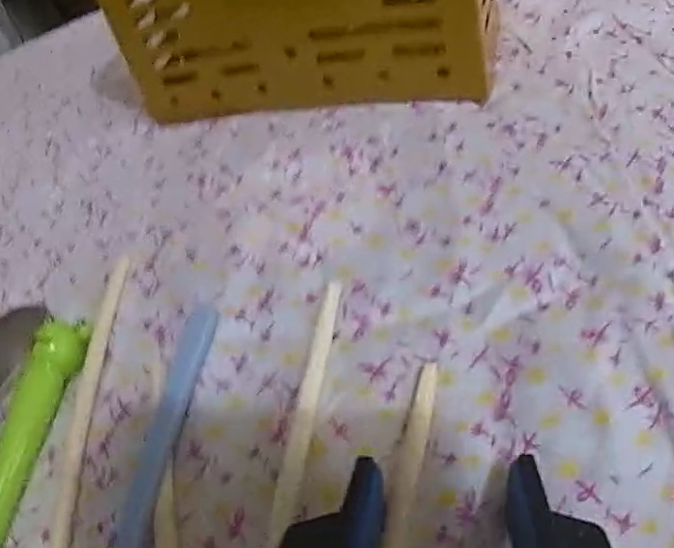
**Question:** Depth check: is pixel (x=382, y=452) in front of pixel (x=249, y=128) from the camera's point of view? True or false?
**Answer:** true

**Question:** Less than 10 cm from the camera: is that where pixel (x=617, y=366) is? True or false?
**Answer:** false

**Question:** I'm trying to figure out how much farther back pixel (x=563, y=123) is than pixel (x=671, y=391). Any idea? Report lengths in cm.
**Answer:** About 7.0 cm further away.

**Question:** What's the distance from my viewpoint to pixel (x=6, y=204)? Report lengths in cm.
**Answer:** 26.4 cm from the camera.

